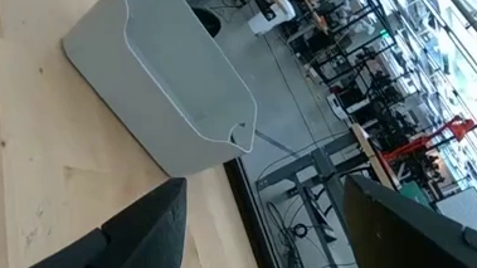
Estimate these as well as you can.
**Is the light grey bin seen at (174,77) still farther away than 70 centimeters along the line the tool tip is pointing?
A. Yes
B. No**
B.

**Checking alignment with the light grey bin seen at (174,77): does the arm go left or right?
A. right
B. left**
B.

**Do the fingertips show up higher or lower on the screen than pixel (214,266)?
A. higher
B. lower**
A.

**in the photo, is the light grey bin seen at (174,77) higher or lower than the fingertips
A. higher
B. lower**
A.

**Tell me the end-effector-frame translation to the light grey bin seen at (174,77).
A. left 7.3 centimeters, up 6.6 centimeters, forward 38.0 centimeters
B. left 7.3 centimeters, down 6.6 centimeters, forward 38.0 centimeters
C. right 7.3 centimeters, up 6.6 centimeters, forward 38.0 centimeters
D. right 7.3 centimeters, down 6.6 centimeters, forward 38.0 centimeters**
B.

